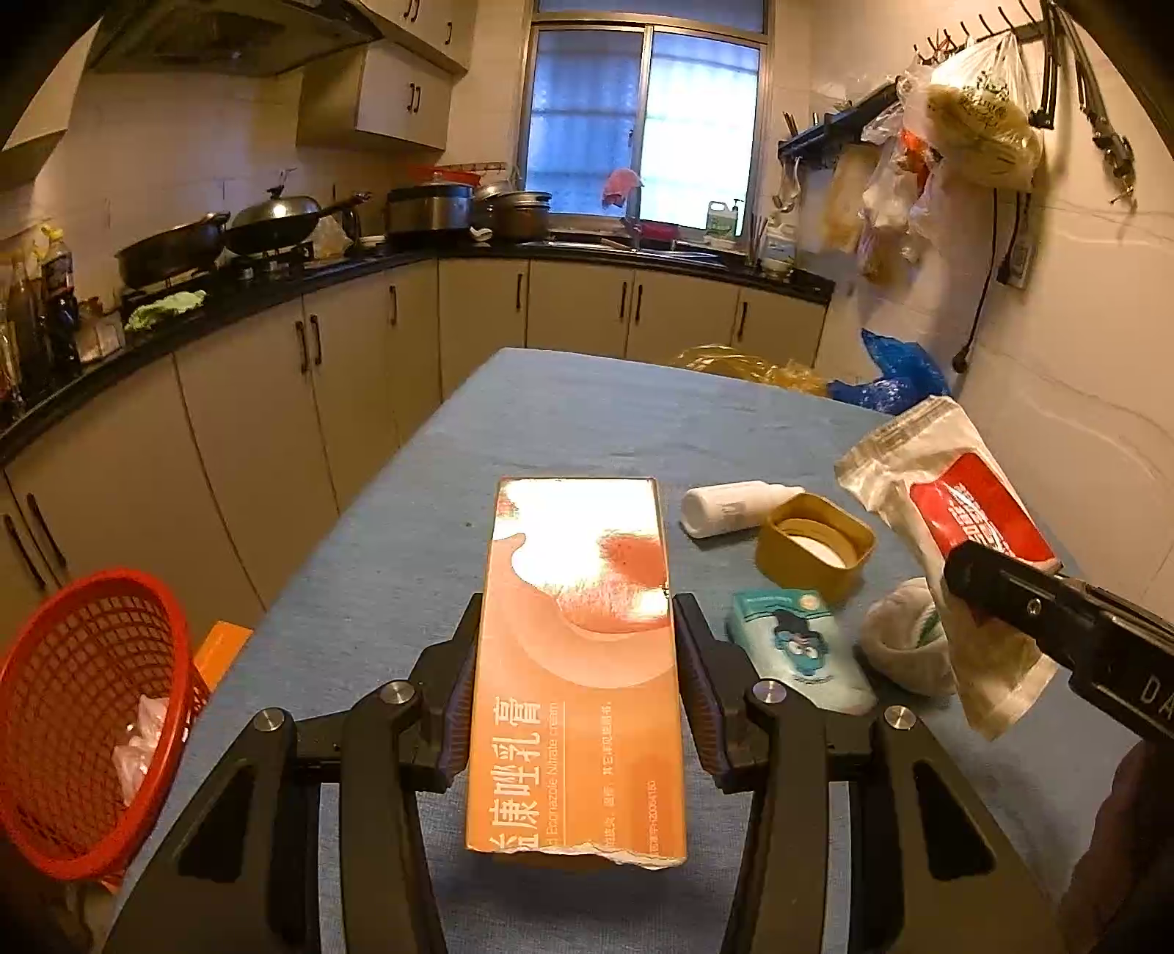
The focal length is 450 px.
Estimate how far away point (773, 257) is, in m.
1.595
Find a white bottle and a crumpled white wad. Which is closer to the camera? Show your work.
White bottle: at (738, 507), depth ≈ 26.0 cm
Crumpled white wad: at (907, 646), depth ≈ 16.6 cm
Depths: 16.6 < 26.0
Closer to the camera: crumpled white wad
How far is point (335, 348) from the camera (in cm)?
101.2
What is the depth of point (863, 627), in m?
0.188
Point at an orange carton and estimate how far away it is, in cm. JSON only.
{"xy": [580, 661], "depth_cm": 9.4}
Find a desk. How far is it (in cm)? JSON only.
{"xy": [514, 412], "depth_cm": 39.3}
